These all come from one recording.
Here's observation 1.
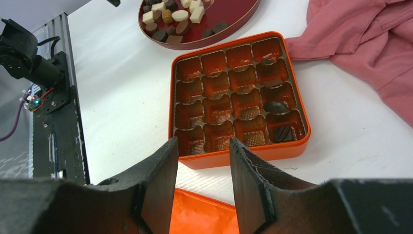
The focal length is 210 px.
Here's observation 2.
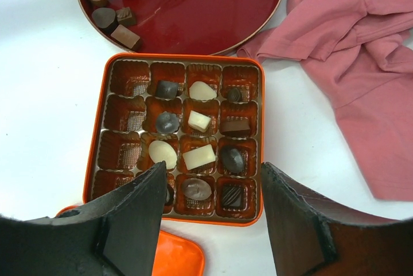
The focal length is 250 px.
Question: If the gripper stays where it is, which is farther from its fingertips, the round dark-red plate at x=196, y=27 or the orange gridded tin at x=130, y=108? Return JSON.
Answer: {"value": "round dark-red plate"}

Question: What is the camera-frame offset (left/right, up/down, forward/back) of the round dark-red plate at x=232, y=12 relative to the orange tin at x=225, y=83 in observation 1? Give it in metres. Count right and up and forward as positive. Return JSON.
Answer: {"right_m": 0.025, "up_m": 0.166, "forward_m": 0.098}

